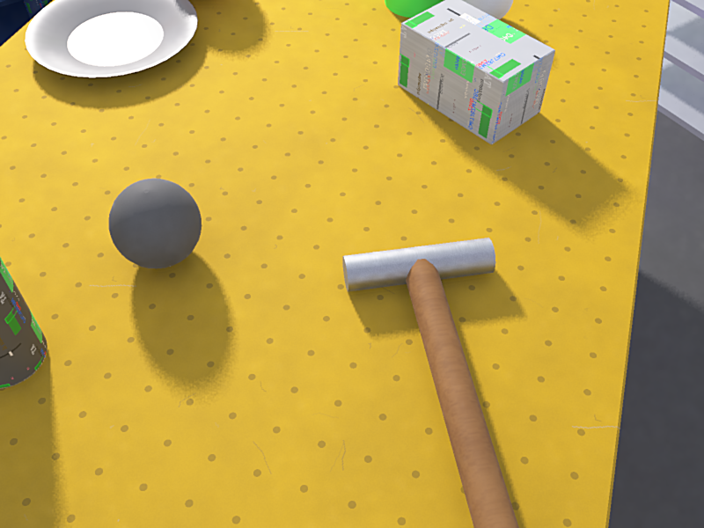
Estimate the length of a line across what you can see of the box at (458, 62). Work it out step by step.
True span ≈ 14.4 cm
Edge pixels: (401, 32), (540, 106)
Apparent span = √((540 - 401)² + (106 - 32)²) = 157 px
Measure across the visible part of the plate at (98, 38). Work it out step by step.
True span ≈ 16.3 cm
Edge pixels: (25, 38), (190, 38)
Apparent span = 190 - 25 = 165 px
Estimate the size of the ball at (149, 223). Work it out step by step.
True span ≈ 6.4 cm
Edge pixels: (108, 223), (201, 223)
Apparent span = 201 - 108 = 93 px
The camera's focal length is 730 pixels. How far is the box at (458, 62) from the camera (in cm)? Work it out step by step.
Depth = focal length × true span / apparent span = 730 × 14.4 / 157 = 67.0 cm
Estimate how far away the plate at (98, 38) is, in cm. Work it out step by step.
Depth = focal length × true span / apparent span = 730 × 16.3 / 165 = 72.1 cm
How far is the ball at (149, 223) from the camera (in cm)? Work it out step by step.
Depth = focal length × true span / apparent span = 730 × 6.4 / 93 = 50.2 cm
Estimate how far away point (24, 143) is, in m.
0.653
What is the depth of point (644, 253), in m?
1.526
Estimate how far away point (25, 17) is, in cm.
206.0
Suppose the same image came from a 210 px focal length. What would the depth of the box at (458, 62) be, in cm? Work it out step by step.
Depth = focal length × true span / apparent span = 210 × 14.4 / 157 = 19.3 cm
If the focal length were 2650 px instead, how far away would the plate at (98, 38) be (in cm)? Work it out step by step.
Depth = focal length × true span / apparent span = 2650 × 16.3 / 165 = 261.8 cm
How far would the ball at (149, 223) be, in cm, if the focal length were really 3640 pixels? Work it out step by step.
Depth = focal length × true span / apparent span = 3640 × 6.4 / 93 = 250.5 cm
